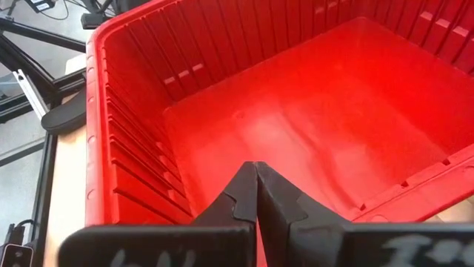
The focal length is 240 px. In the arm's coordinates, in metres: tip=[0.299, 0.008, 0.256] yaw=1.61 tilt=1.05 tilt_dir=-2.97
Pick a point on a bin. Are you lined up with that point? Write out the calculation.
Bin: pixel (318, 87)
Going straight down, the gripper lands: below the picture
Offset right in the picture ≈ 0.099 m
Offset up in the picture ≈ 0.319 m
Picture right, in the arm's axes = (cos(yaw), sin(yaw)) = (cos(1.61), sin(1.61)) = (-0.039, 0.999)
Picture up, in the arm's axes = (-sin(yaw), cos(yaw)) = (-0.999, -0.039)
Move = offset right × picture right + offset up × picture up = 0.099 × (-0.039, 0.999) + 0.319 × (-0.999, -0.039) = (-0.323, 0.086) m
Target = tip + move = (0.299, 0.008) + (-0.323, 0.086) = (-0.024, 0.094) m
Length of the move = √((-0.323)² + 0.086²) = 0.334 m
Lined up (within 0.02 m)? 0.334 ≥ 0.02, so no
